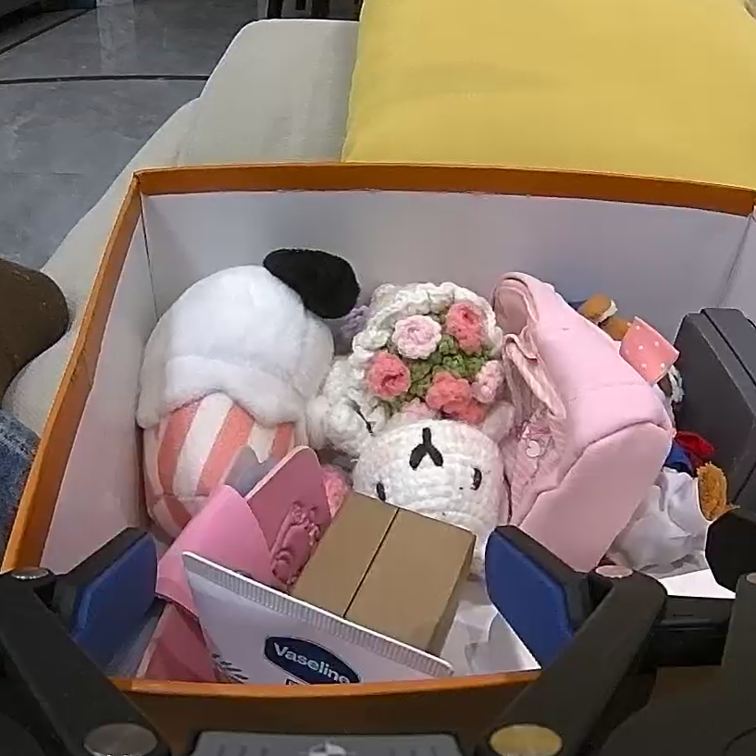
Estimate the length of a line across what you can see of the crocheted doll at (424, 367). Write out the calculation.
Physical span: about 6.6 cm
Opposite edges: (328, 373), (500, 364)
Apparent span = sqrt((500 - 328)^2 + (373 - 364)^2) = 172 px
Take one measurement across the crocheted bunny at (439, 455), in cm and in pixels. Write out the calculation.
Physical span: about 4.9 cm
Opposite edges: (392, 423), (506, 502)
Apparent span = sqrt((506 - 392)^2 + (502 - 423)^2) = 139 px
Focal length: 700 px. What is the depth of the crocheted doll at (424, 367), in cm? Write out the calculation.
Depth = focal length * physical span / apparent span = 700 * 6.6 / 172 = 26.9 cm
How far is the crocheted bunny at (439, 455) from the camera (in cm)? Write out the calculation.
Depth = focal length * physical span / apparent span = 700 * 4.9 / 139 = 24.7 cm
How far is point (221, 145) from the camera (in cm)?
56.2
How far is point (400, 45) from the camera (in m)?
0.449
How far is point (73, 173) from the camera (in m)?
1.596
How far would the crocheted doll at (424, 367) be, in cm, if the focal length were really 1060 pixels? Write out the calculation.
Depth = focal length * physical span / apparent span = 1060 * 6.6 / 172 = 40.7 cm
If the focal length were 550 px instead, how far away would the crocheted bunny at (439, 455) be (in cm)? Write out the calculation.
Depth = focal length * physical span / apparent span = 550 * 4.9 / 139 = 19.4 cm
